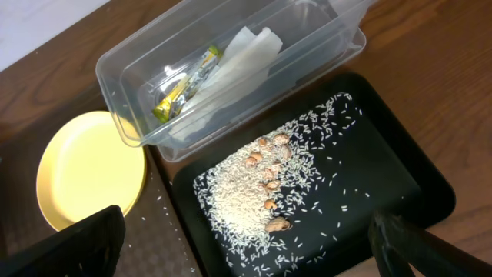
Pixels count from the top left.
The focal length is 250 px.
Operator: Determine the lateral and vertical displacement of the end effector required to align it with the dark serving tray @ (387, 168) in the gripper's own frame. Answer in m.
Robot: 0.171 m right, 0.087 m down
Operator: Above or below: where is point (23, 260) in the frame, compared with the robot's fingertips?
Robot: below
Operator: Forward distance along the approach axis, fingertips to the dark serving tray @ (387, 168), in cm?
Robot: approximately 18.5 cm
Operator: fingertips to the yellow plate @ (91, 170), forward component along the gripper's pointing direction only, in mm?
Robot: approximately 255 mm
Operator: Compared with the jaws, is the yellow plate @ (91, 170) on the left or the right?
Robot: left
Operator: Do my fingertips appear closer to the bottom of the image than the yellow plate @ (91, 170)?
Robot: yes
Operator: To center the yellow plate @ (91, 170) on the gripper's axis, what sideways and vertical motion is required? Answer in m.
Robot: 0.238 m left, 0.135 m down
